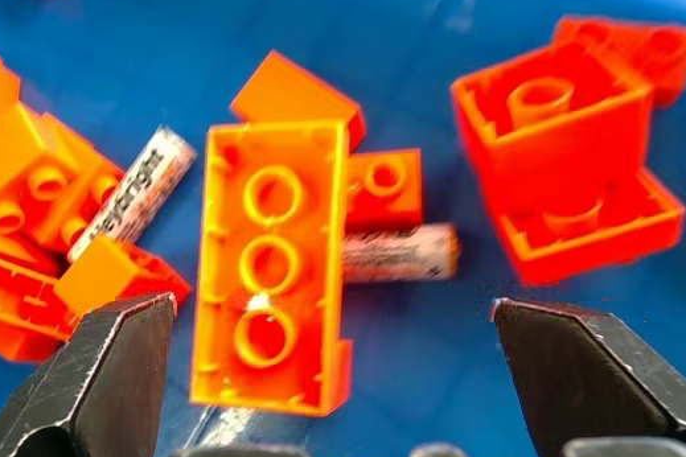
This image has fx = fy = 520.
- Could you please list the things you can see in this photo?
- There are orange and red toy bricks, two whitish cylinders with printed lettering, a blue surface and dark gripper fingers.
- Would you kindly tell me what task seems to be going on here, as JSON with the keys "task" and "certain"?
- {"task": "possibly picking up or sorting small items with a gripper", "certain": false}
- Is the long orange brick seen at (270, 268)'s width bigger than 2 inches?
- no
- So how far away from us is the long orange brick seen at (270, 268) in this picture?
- Somewhere near 4.8 inches.
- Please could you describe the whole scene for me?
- The view looks down past two dark gripper fingers onto a blue surface. Orange and red toy bricks are scattered and piled there, with one brick lying upside down near the middle so its hollow tubes show. Two pale printed cylinders lie among the bricks, and the image is somewhat blurry.
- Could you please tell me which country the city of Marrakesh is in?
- Morocco
